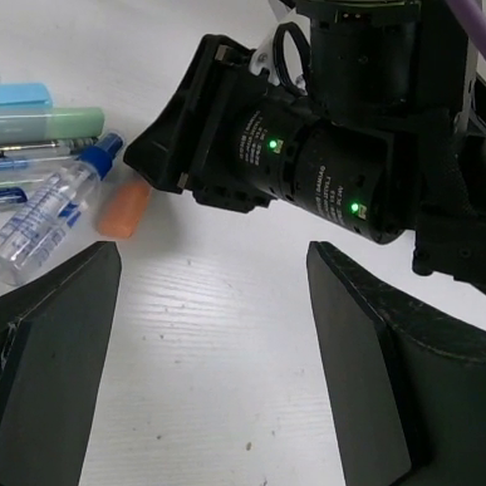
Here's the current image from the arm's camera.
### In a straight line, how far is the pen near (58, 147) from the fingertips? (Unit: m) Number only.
0.23

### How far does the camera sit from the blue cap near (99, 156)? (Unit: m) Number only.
0.34

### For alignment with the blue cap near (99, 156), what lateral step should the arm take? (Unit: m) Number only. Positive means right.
-0.08

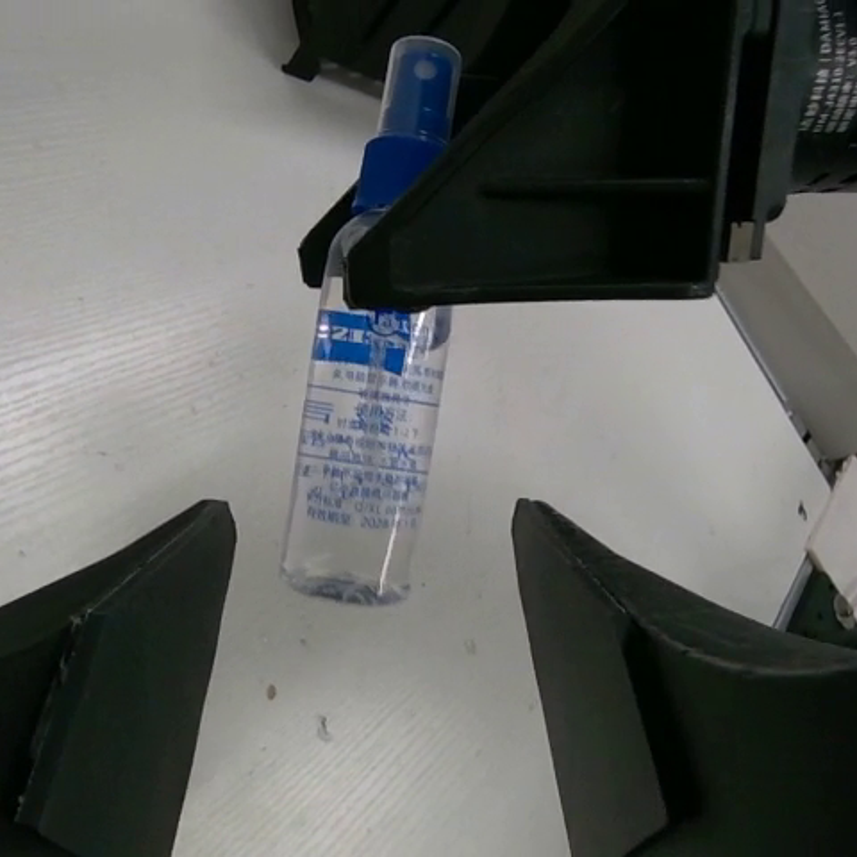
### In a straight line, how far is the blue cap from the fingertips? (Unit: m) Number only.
0.10

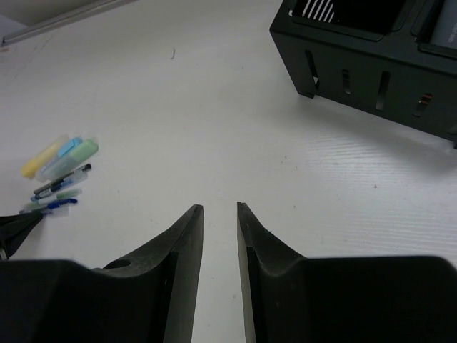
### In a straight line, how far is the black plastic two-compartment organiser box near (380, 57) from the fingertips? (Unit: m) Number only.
0.15

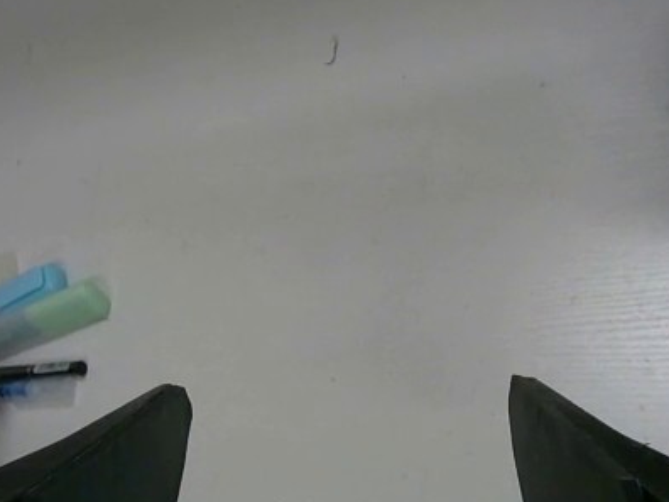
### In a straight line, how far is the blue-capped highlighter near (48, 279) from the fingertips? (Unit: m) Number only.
0.31

